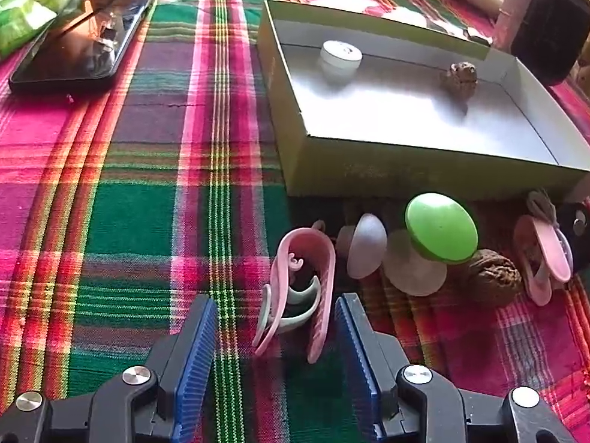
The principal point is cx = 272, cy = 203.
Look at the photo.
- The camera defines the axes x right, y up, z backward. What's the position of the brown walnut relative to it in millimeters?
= 91, -29, -134
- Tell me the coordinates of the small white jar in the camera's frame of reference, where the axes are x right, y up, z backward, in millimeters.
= 41, 96, -219
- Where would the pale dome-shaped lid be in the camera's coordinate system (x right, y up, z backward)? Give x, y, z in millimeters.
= 35, -13, -135
